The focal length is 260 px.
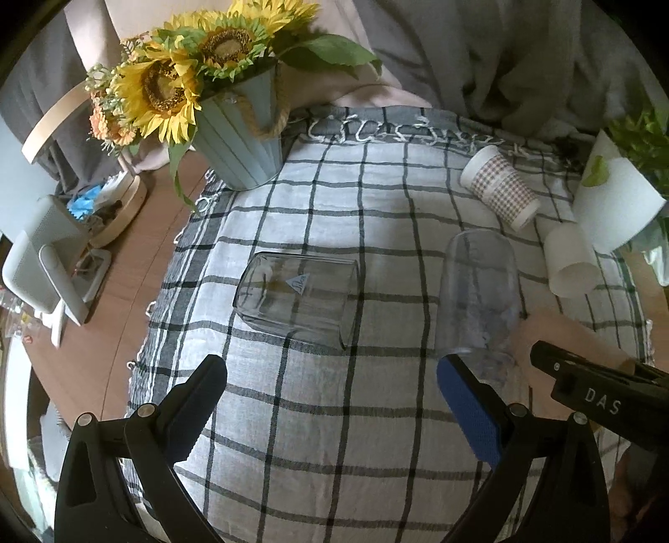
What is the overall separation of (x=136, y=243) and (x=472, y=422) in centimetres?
47.7

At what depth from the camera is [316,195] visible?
12.29 inches

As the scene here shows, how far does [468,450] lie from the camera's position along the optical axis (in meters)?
0.16

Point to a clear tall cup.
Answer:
(479, 293)

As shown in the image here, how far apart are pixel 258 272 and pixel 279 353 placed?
0.08 meters

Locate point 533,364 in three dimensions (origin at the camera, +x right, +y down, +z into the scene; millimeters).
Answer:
(145, 58, 136)

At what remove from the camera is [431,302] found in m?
0.23

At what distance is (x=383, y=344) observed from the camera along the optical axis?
0.22 m

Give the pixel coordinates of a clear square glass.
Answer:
(299, 299)

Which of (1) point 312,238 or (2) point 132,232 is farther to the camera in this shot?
(2) point 132,232

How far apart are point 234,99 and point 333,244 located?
19.3 cm

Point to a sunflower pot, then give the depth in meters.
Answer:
(238,142), 0.257 meters

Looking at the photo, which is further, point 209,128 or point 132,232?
point 132,232

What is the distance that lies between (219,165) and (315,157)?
143 millimetres

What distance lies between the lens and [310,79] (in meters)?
0.30

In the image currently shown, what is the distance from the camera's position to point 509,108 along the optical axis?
0.27m

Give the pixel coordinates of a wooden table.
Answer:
(105, 334)

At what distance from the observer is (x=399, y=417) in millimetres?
185

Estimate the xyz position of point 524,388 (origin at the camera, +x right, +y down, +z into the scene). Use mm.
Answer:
(179, 98, 174)

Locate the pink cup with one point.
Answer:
(556, 334)

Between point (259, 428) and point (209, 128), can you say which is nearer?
point (259, 428)

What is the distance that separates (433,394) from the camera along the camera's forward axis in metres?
0.19
